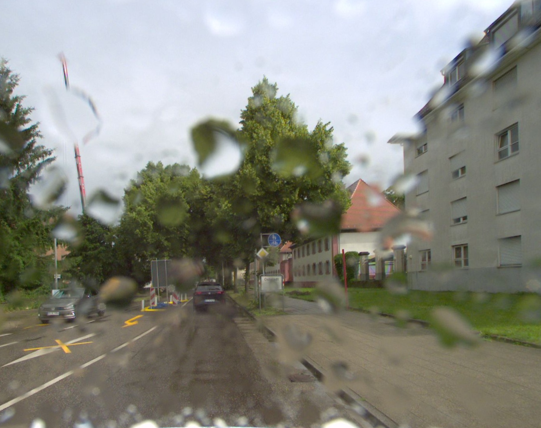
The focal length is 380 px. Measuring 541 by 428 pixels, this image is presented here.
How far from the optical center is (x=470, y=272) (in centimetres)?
2439

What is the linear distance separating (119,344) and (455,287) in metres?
22.5

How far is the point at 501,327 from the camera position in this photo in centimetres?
958

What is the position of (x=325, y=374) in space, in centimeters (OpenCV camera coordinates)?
(88, 258, 612)

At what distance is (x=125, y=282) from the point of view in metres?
48.2

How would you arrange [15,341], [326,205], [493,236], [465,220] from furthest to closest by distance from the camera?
[465,220] → [493,236] → [326,205] → [15,341]

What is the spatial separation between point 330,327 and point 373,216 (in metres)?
40.5

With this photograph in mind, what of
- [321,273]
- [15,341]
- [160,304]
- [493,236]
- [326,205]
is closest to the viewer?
[15,341]

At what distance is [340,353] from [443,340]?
261cm

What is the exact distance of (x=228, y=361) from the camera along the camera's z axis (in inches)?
273

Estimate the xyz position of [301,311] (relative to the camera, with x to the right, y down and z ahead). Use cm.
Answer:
(122, 411, 1642)

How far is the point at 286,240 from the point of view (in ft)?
65.7

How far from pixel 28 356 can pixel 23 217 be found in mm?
23162

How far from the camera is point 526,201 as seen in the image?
68.8ft

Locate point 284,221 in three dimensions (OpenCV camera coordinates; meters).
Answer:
(0.49, 0.42, 18.32)

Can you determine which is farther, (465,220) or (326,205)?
(465,220)

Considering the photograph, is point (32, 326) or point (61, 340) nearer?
point (61, 340)

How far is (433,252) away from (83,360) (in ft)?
84.3

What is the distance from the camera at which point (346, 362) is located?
6.72 meters

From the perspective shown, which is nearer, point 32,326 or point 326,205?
point 32,326

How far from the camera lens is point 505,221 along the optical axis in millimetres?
22105

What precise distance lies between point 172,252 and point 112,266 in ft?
39.3

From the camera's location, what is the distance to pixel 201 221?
5121 centimetres
